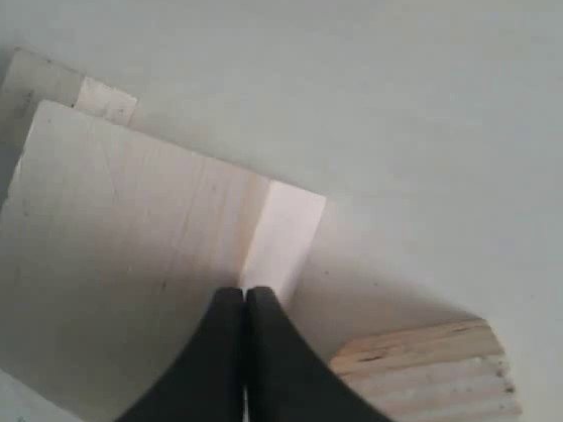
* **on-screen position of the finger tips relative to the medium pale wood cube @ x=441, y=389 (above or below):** above
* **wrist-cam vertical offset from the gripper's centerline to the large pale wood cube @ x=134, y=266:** up: 0.5 cm
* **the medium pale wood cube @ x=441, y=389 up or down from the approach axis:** down
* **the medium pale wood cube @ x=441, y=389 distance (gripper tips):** 6.0 cm
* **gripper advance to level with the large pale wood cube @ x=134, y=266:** 2.2 cm
